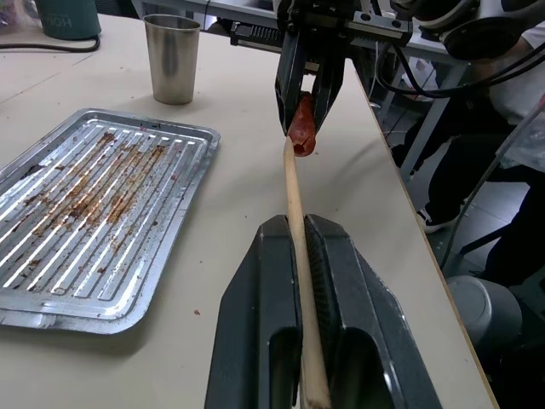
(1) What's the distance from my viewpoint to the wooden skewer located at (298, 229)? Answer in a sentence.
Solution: It's about 9.3 cm away.
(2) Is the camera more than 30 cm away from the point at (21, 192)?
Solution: Nope.
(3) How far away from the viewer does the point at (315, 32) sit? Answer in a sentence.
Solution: It's roughly 21.4 cm from the lens.
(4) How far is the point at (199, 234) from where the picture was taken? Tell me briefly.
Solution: 23.9 cm or so.
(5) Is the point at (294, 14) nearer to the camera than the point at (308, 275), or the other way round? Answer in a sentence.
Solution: Pretty sure it's the point at (308, 275).
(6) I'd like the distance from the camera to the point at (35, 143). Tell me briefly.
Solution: Approximately 28.5 cm.
